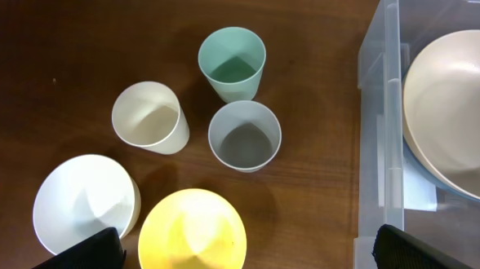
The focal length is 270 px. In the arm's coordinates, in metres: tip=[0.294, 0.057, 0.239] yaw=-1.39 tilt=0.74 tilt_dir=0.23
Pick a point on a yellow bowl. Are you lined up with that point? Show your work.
Yellow bowl: pixel (193, 240)
Where the gripper would land if lowered vertically: (259, 229)
Gap right in the image ≈ -0.082 m
Gap up in the image ≈ -0.015 m
Image right, in the arm's axes = (cos(yaw), sin(yaw)) = (cos(-1.39), sin(-1.39)) = (0.180, -0.984)
Image up, in the arm's axes = (-sin(yaw), cos(yaw)) = (0.984, 0.180)
Move = gap right × image right + gap up × image up = -0.082 × (0.180, -0.984) + (-0.015) × (0.984, 0.180) = (-0.030, 0.078) m
New position = tip + move = (0.294, 0.057) + (-0.030, 0.078) = (0.264, 0.135) m
Length of the move = √((-0.030)² + 0.078²) = 0.084 m
Lined up (within 0.02 m)? 0.084 ≥ 0.02, so no
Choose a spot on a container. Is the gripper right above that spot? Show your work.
Container: pixel (460, 224)
Where the gripper would land if lowered vertically: (259, 229)
Gap right in the image ≈ 0.249 m
Gap up in the image ≈ 0.006 m
Image right, in the arm's axes = (cos(yaw), sin(yaw)) = (cos(-1.39), sin(-1.39)) = (0.180, -0.984)
Image up, in the arm's axes = (-sin(yaw), cos(yaw)) = (0.984, 0.180)
Move = gap right × image right + gap up × image up = 0.249 × (0.180, -0.984) + 0.006 × (0.984, 0.180) = (0.051, -0.244) m
New position = tip + move = (0.294, 0.057) + (0.051, -0.244) = (0.345, -0.187) m
Length of the move = √(0.051² + (-0.244)²) = 0.249 m
Lined up (within 0.02 m)? 0.249 ≥ 0.02, so no
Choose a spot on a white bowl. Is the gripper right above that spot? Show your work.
White bowl: pixel (88, 196)
Where the gripper would land if lowered vertically: (259, 229)
Gap right in the image ≈ -0.230 m
Gap up in the image ≈ 0.040 m
Image right, in the arm's axes = (cos(yaw), sin(yaw)) = (cos(-1.39), sin(-1.39)) = (0.180, -0.984)
Image up, in the arm's axes = (-sin(yaw), cos(yaw)) = (0.984, 0.180)
Move = gap right × image right + gap up × image up = -0.230 × (0.180, -0.984) + 0.040 × (0.984, 0.180) = (-0.002, 0.234) m
New position = tip + move = (0.294, 0.057) + (-0.002, 0.234) = (0.292, 0.291) m
Length of the move = √((-0.002)² + 0.234²) = 0.234 m
Lined up (within 0.02 m)? 0.234 ≥ 0.02, so no
